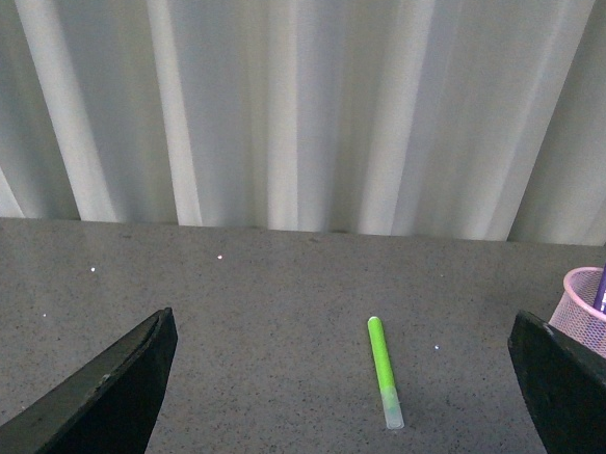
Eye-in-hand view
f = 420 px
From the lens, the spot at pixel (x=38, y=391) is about 15 in away.
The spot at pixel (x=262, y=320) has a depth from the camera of 19 in.
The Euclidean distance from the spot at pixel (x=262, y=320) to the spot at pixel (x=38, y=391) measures 9 in.
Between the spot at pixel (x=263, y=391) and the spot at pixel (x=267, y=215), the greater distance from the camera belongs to the spot at pixel (x=267, y=215).
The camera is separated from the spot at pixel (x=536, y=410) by 3 in.
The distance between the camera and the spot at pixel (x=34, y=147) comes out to 25 in.
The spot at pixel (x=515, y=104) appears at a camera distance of 22 in.
